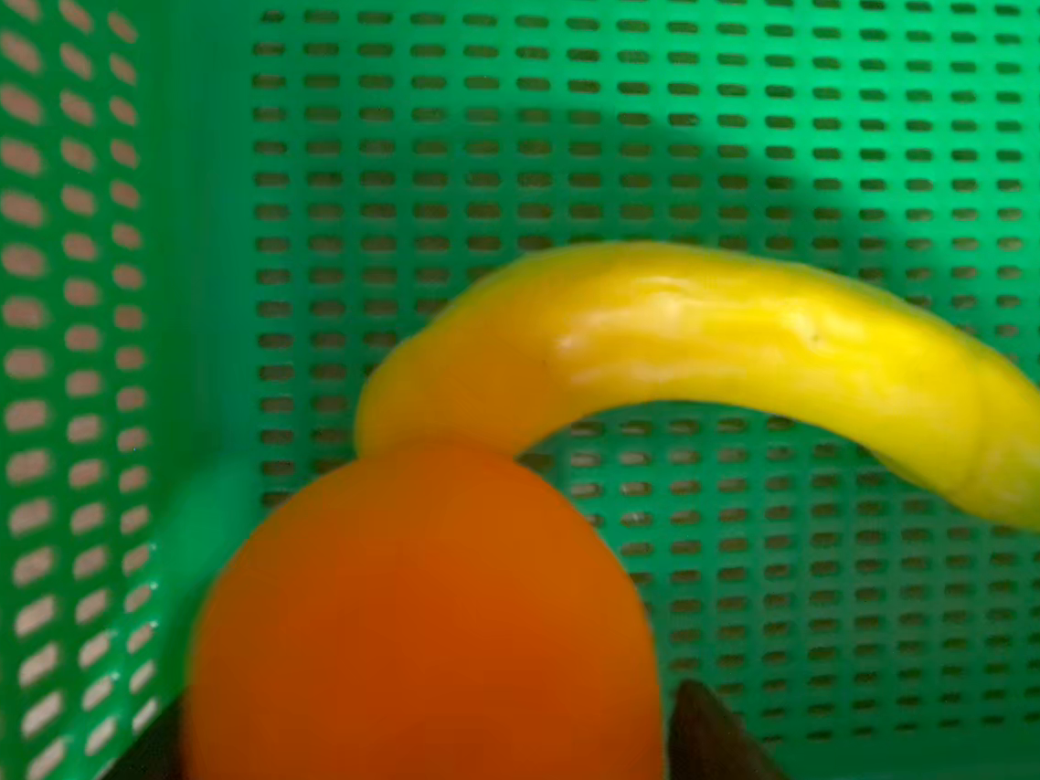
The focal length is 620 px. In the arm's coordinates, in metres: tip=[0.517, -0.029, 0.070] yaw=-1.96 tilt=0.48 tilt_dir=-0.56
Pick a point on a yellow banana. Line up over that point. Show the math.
Yellow banana: pixel (734, 350)
Going straight down, the gripper lands at: (434, 720)
Gap right in the picture ≈ 0.054 m
Gap up in the picture ≈ 0.053 m
Picture right, in the arm's axes = (cos(yaw), sin(yaw)) = (cos(-1.96), sin(-1.96)) = (-0.379, -0.925)
Picture up, in the arm's axes = (-sin(yaw), cos(yaw)) = (0.925, -0.379)
Move = gap right × picture right + gap up × picture up = 0.054 × (-0.379, -0.925) + 0.053 × (0.925, -0.379) = (0.029, -0.070) m
Target = tip + move = (0.517, -0.029) + (0.029, -0.070) = (0.546, -0.099) m
Distance to move = √(0.029² + (-0.070)²) = 0.076 m
Lined up to begin with (within 0.02 m)? 0.076 ≥ 0.02, so no
